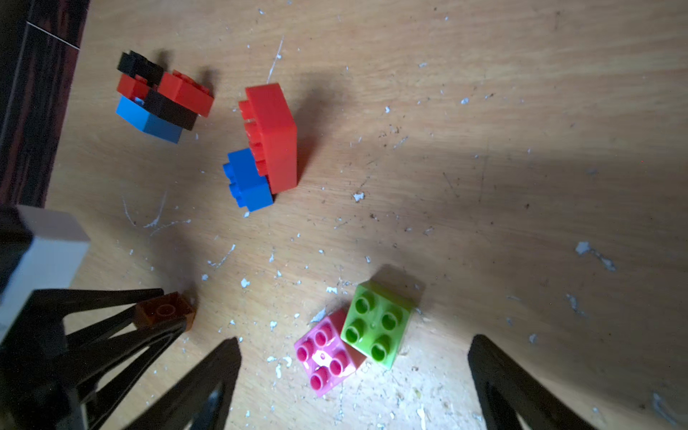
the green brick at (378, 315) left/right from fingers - right by 0.016 m
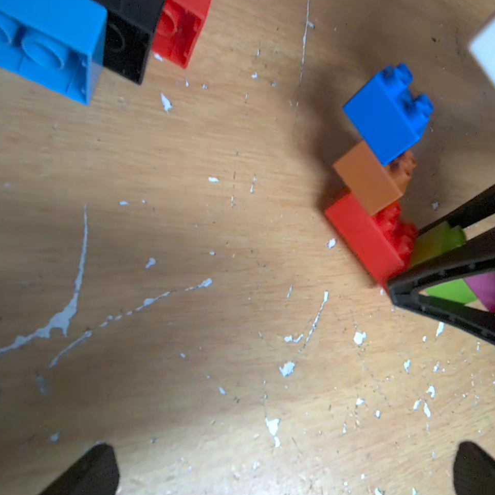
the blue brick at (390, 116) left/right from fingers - right by 0.049 m
